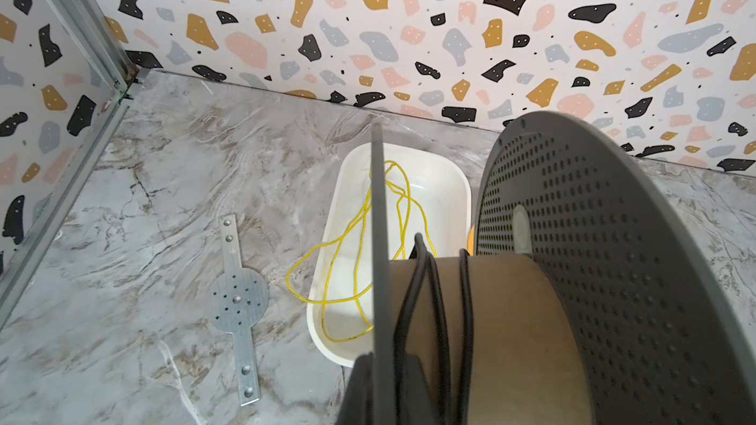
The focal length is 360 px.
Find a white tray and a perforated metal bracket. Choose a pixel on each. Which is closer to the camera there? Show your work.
White tray: pixel (439, 187), depth: about 48.9 cm
Perforated metal bracket: pixel (239, 287), depth: about 41.0 cm
Depths: 41.0 < 48.9
Closer: perforated metal bracket
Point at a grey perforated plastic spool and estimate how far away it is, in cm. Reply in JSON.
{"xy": [683, 412], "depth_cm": 7.4}
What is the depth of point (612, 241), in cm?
9.3
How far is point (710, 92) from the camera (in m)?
0.514
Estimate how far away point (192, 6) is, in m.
0.465
